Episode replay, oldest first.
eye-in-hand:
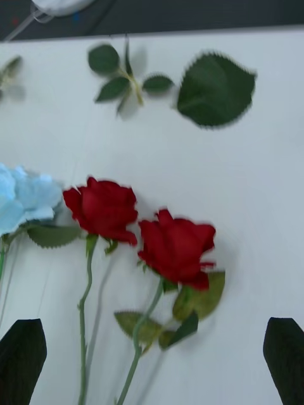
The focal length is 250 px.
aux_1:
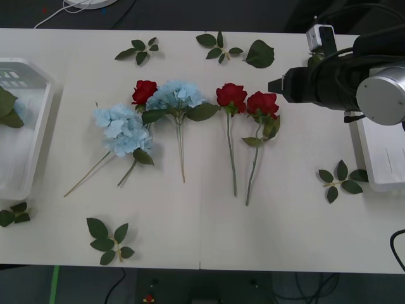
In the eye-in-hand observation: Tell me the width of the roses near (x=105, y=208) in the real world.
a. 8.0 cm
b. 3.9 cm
a
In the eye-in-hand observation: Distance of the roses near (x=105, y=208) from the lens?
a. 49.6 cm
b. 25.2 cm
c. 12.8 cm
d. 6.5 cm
b
